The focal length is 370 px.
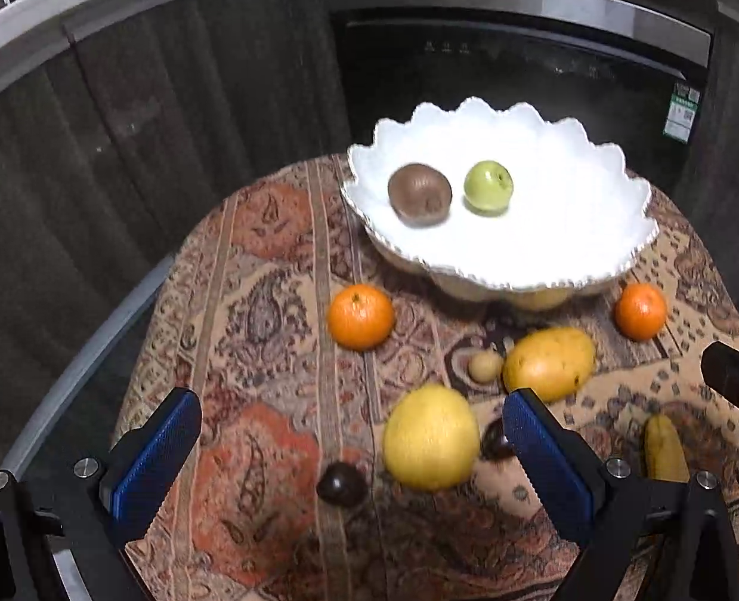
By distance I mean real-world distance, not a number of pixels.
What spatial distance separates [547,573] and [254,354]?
0.259 metres

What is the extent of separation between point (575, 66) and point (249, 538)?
0.618 metres

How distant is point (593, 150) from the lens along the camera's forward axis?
12.42 inches

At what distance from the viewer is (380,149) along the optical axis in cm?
35.2

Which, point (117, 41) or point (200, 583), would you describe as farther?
point (117, 41)

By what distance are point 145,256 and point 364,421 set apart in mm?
367

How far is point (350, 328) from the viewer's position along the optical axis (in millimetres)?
253

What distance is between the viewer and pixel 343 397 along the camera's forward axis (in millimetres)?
248

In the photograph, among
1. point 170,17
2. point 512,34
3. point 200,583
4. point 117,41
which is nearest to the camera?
point 200,583

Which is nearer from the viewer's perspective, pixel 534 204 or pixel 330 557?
pixel 330 557

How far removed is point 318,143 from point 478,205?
0.445 metres

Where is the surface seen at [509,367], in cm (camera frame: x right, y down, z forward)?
(9.0, 4.4, 22.3)

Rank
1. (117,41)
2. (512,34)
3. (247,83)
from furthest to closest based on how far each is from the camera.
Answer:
(247,83) → (512,34) → (117,41)

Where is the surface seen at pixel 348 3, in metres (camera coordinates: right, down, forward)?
(-0.027, -0.470, 0.443)

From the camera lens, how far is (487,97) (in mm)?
481

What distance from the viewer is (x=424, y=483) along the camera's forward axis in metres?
0.175

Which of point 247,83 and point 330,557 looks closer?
point 330,557

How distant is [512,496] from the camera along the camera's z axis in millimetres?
190

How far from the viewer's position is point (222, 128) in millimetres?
449

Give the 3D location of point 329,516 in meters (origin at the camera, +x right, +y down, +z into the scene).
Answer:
(-0.023, 0.131, 0.194)

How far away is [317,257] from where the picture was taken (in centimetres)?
33.6

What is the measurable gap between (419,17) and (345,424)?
1.791ft

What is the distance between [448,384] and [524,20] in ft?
1.568
